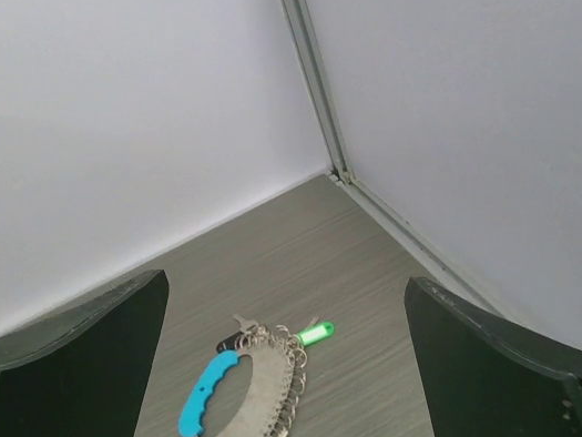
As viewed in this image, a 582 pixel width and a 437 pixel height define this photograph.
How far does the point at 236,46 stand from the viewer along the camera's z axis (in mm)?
699

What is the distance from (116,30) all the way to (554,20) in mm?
569

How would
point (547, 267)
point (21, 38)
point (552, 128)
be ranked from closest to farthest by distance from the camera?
point (552, 128) < point (547, 267) < point (21, 38)

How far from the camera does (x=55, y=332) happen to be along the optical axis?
3.58 inches

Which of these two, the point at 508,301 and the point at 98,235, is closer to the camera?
the point at 508,301

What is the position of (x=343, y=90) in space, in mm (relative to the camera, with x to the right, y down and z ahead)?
(81, -198, 678)

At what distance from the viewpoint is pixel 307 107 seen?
2.584 feet

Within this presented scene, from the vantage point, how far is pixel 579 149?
0.980 feet

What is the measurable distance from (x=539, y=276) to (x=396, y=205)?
280 millimetres

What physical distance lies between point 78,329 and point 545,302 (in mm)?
432

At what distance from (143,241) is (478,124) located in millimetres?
609

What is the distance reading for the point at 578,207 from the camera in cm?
32.2

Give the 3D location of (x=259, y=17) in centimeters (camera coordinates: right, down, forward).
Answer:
(-4.9, -31.6, 69.1)

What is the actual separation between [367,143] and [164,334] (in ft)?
1.363

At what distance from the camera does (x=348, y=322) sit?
527mm

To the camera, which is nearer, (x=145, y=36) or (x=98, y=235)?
(x=145, y=36)

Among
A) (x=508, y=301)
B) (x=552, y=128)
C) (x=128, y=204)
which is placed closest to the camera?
(x=552, y=128)

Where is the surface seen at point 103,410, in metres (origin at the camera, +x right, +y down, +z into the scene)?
(-0.045, 0.046, 0.101)

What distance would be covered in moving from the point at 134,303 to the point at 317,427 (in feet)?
1.221

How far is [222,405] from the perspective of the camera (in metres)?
0.491

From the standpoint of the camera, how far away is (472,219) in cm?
47.4

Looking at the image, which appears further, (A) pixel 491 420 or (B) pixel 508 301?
(B) pixel 508 301

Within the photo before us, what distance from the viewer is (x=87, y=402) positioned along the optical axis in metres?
0.093
